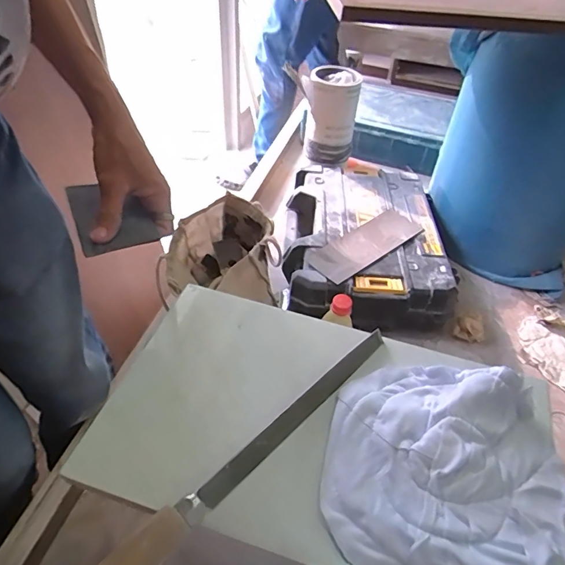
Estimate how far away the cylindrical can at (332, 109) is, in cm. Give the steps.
Edge pixels: (336, 66), (321, 164)
Physical size ≈ 23.8 cm
Size in the image = √((336 − 321)² + (164 − 66)²) = 99 px
Focal length ≈ 430 px
Distance from the camera = focal length × physical size / size in the image = 430 × 23.8 / 99 = 103.4 cm
